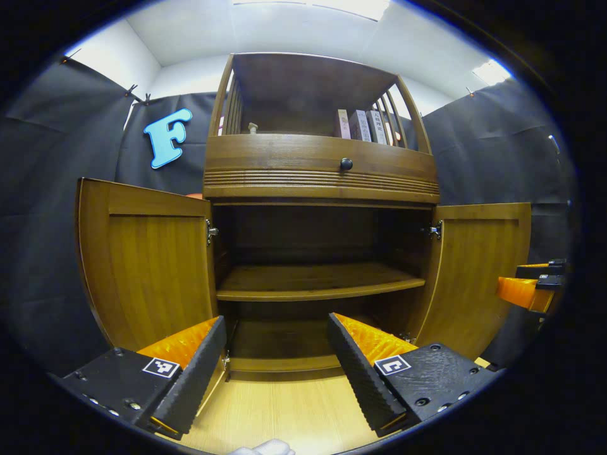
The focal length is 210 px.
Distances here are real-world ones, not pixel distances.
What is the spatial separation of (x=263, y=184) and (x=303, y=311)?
0.621 m

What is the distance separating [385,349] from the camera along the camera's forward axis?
0.089 meters

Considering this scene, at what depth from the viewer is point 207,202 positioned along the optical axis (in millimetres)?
335

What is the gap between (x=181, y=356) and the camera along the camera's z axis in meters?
0.073

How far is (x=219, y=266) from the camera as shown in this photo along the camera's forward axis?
439 mm

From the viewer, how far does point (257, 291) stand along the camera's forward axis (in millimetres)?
406

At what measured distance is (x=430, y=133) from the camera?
1005mm

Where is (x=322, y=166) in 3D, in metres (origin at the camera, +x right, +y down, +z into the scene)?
(0.038, -0.133, 0.372)

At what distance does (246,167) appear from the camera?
0.347 meters

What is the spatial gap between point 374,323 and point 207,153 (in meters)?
0.820

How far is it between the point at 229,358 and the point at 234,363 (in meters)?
0.046

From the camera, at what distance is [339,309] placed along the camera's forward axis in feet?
2.531

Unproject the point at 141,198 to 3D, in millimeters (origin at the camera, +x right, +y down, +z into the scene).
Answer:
(-164, -35, 156)

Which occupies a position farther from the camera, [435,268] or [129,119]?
[129,119]

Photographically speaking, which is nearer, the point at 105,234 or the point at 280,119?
the point at 105,234

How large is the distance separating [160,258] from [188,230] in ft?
0.279

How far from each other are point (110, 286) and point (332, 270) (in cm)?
55.3

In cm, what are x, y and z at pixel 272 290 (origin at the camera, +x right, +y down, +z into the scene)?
(-6.6, 15.6, 41.6)

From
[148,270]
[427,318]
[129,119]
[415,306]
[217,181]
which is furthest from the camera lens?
[129,119]

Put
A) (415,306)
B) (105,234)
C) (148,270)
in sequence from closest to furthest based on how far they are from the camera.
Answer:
(105,234)
(148,270)
(415,306)

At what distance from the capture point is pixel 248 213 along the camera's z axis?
667mm

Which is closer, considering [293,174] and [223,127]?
[293,174]

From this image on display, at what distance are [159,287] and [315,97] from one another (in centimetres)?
84.0
